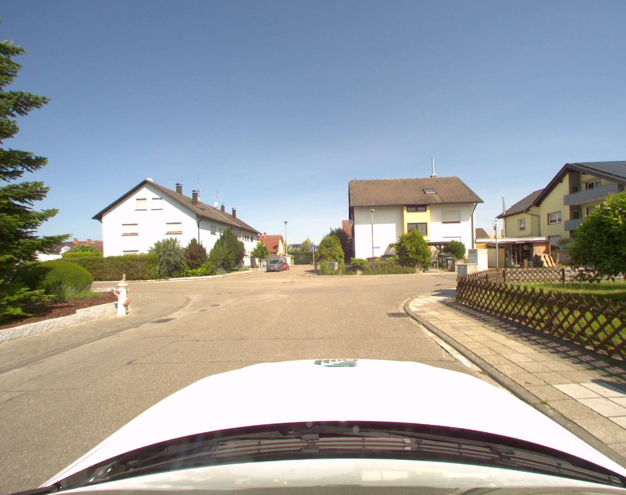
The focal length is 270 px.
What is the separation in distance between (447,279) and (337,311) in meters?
10.4

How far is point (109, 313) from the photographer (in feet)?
26.8

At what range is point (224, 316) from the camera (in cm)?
757

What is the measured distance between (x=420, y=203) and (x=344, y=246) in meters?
11.7

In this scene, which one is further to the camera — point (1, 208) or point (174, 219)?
point (174, 219)

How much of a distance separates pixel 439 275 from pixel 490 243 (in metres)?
12.9

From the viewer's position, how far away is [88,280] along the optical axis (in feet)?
39.1

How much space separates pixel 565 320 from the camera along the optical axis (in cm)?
464

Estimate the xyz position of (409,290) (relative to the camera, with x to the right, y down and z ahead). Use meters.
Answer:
(4.17, 1.81, 11.18)

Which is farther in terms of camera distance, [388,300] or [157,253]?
[157,253]

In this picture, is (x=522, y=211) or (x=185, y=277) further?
(x=522, y=211)

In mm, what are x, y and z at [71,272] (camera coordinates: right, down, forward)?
(-9491, 982, 11397)

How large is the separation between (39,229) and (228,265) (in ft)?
81.6

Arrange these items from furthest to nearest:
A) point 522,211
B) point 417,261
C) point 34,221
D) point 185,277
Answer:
1. point 522,211
2. point 185,277
3. point 417,261
4. point 34,221

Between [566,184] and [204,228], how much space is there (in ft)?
135

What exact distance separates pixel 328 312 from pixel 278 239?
65.8m

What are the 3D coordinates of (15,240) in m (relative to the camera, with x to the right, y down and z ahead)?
(-6.61, -0.14, 6.57)

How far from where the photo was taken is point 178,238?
2992 centimetres

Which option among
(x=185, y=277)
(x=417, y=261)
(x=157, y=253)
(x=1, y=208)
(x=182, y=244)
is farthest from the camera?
(x=182, y=244)

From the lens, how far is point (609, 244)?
527 centimetres

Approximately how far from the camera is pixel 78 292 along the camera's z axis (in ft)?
35.1

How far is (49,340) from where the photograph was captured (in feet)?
19.0

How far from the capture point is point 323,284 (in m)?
14.9
